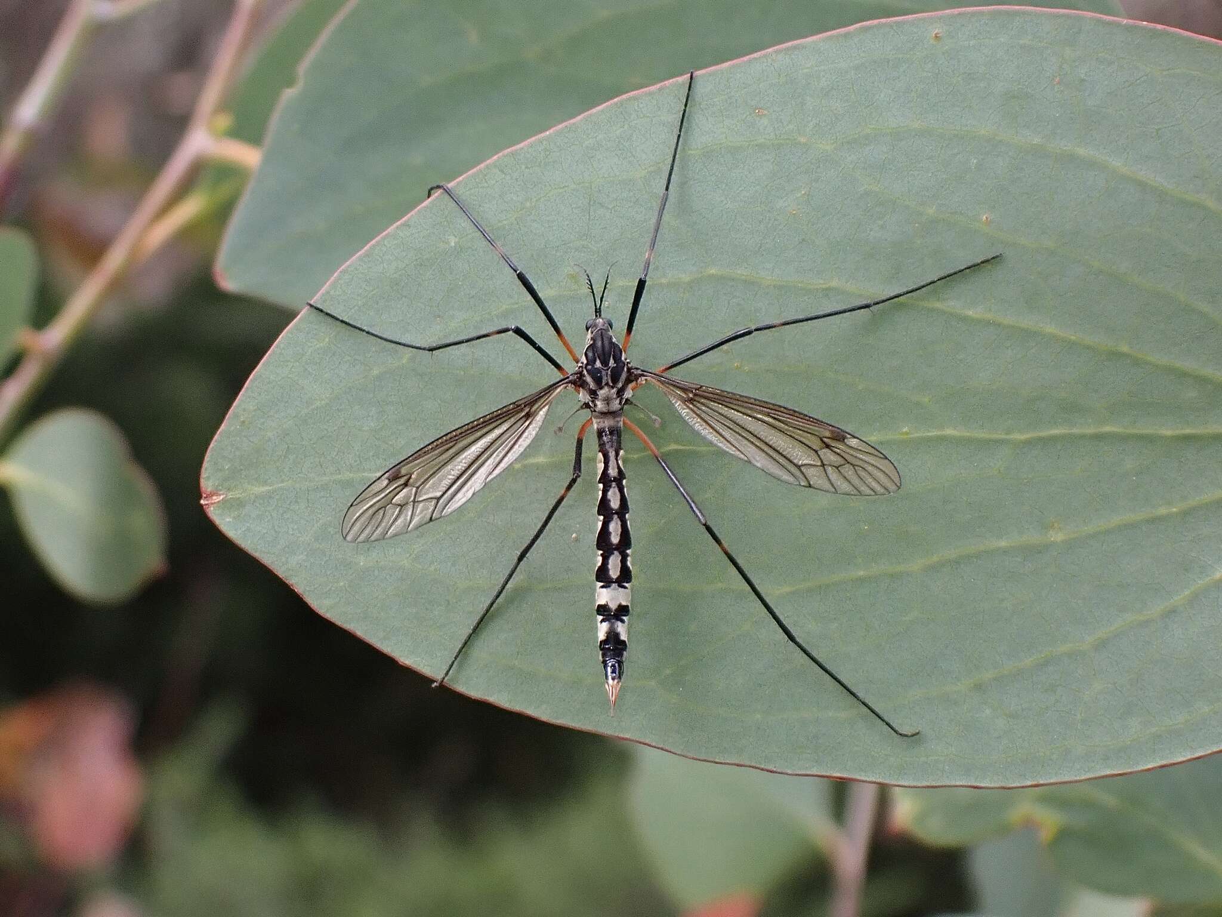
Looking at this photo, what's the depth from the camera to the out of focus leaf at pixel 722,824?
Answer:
125mm
